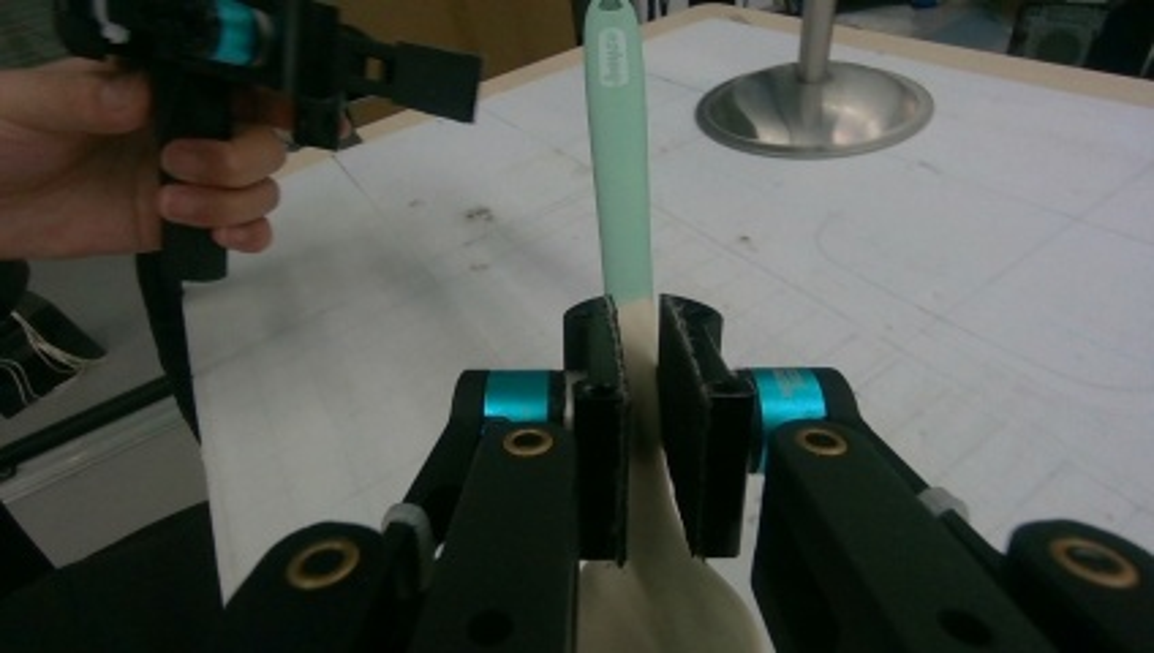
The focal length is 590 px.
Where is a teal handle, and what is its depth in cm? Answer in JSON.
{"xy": [613, 63], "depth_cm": 13.1}
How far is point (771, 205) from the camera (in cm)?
31.5
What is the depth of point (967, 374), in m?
0.21
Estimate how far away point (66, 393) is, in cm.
140.9
